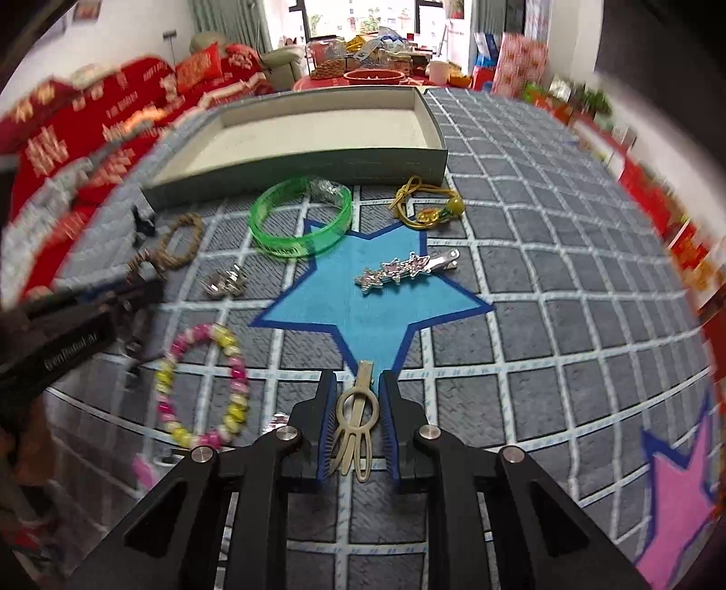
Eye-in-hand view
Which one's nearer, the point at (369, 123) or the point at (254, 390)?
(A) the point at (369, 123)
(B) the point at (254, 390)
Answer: (B) the point at (254, 390)
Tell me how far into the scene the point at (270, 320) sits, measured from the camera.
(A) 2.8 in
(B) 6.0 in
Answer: (B) 6.0 in
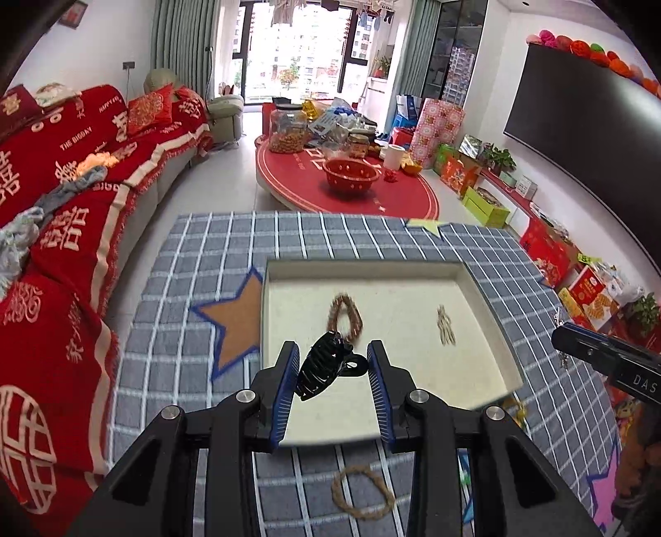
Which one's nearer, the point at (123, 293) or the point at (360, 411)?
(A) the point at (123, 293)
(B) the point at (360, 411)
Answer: (B) the point at (360, 411)
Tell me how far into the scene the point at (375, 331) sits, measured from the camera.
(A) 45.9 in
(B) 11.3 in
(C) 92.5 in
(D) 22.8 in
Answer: (B) 11.3 in
